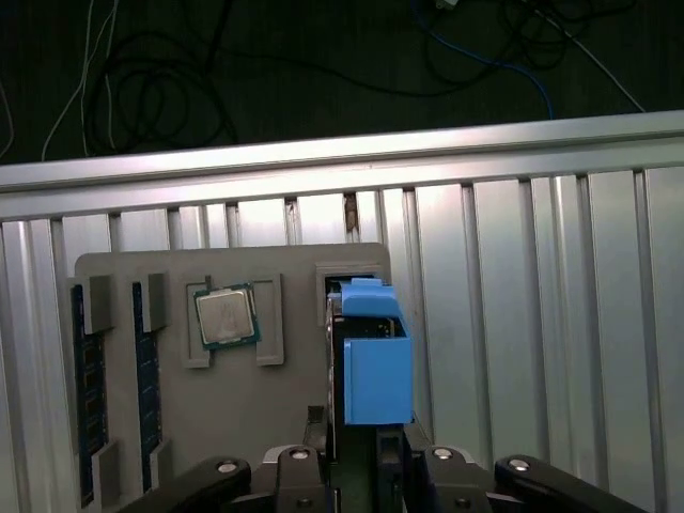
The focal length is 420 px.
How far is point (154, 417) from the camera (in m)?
0.269
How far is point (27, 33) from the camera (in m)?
1.107
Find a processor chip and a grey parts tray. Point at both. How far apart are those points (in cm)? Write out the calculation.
Processor chip: pixel (227, 315), depth: about 26.5 cm
Grey parts tray: pixel (236, 401), depth: about 27.9 cm
Offset in the image plane: about 5.9 cm
Depth offset = 27.9 - 26.5 = 1.4 cm
Distance = sqrt(offset in the image plane^2 + depth offset^2) = sqrt(5.9^2 + 1.4^2) = 6.1 cm
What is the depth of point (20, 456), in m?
0.285
